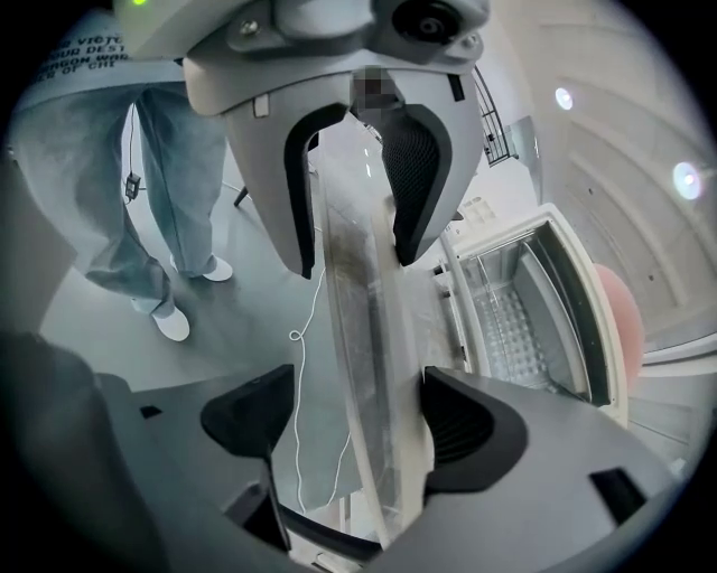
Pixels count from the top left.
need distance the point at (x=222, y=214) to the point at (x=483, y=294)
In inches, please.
about 44.2 inches
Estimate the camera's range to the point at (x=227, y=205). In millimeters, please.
about 695 millimeters
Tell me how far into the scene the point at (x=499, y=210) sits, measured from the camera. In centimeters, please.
about 323.7 centimeters
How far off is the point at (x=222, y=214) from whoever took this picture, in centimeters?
about 66.2 centimeters
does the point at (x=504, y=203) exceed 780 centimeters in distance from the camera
no
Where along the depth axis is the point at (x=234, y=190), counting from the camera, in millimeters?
about 745 millimeters
